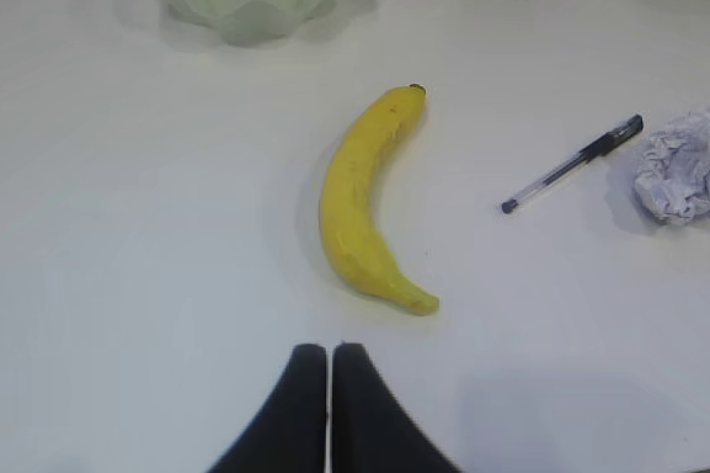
In which lateral direction, left or right, does the banana @ (364,195) sit relative to the gripper? right
Looking down from my wrist, is the waste paper @ (676,175) off to my left? no
Moving forward 130 mm along where it's aimed, does the hand stay short of the waste paper @ (676,175)? yes
